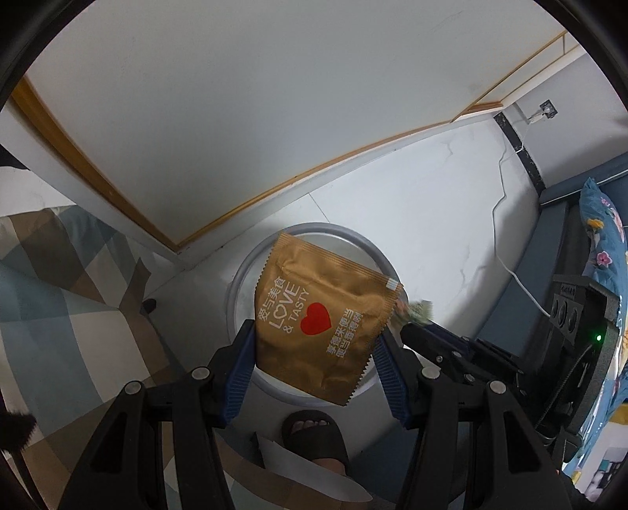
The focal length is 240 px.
* **distance from camera to the spot at pixel (190, 334):** 16 inches
* **distance from camera to the spot at pixel (510, 178):** 30 inches
* **distance from camera to the spot at pixel (491, 400):** 2 inches
* **distance from camera to the spot at pixel (239, 217):** 15 inches
* **distance from camera to the spot at pixel (139, 264):** 11 inches
